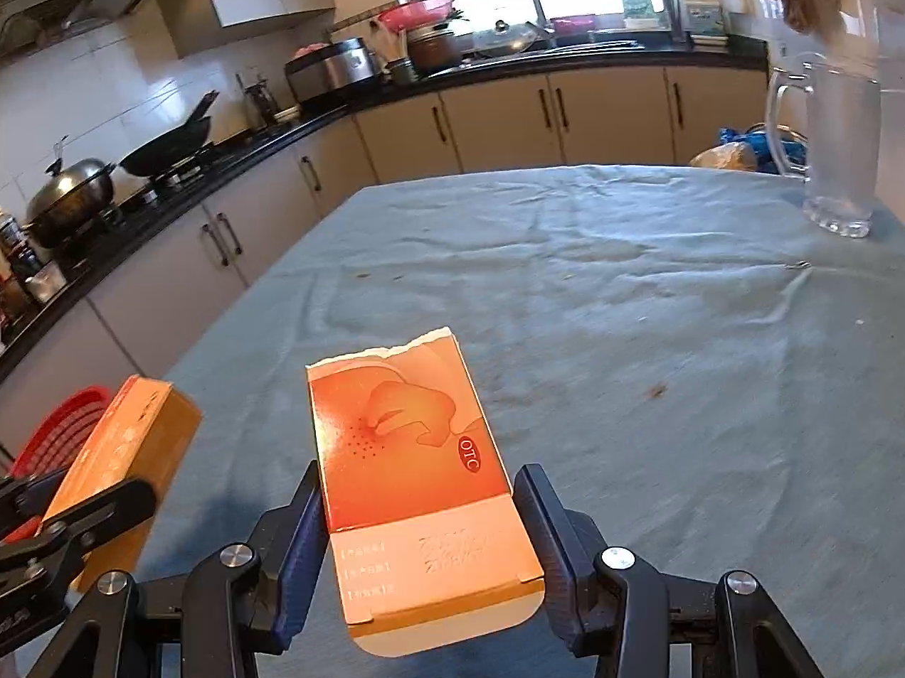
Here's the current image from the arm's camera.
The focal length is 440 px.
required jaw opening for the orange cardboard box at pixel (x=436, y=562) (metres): 0.045
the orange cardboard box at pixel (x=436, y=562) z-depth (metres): 0.090
